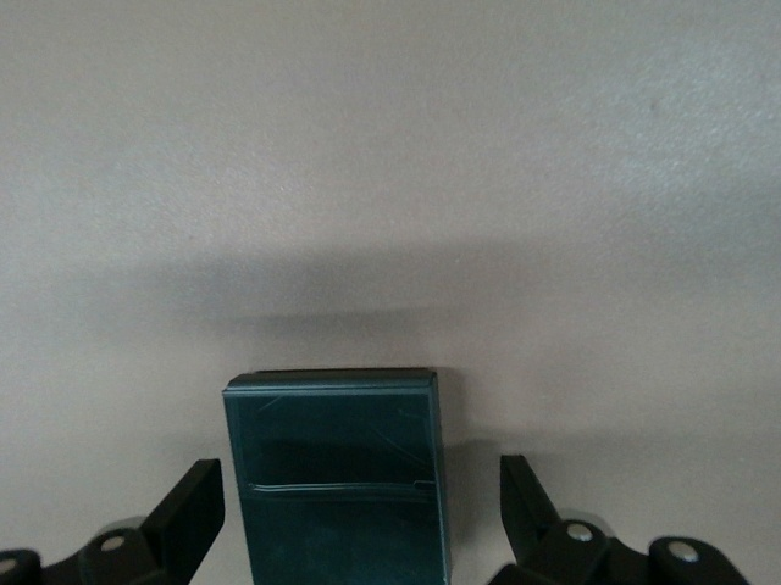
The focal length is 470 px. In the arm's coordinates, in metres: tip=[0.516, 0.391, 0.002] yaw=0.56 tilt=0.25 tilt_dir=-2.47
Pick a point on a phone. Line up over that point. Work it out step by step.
Phone: pixel (337, 475)
Spot straight below the gripper: (362, 466)
Offset right in the image ≈ -0.002 m
Offset up in the image ≈ 0.007 m
Image right, in the arm's axes = (cos(yaw), sin(yaw)) = (cos(0.56), sin(0.56)) = (0.847, 0.531)
Image up, in the arm's axes = (-sin(yaw), cos(yaw)) = (-0.531, 0.847)
Move = offset right · image right + offset up · image up = -0.002 · (0.847, 0.531) + 0.007 · (-0.531, 0.847) = (-0.005, 0.005) m
Goal = tip + move = (0.516, 0.391) + (-0.005, 0.005) = (0.511, 0.396) m
Distance to move = √((-0.005)² + 0.005²) = 0.007 m
Lined up already (within 0.02 m)? 0.007 < 0.02, so yes
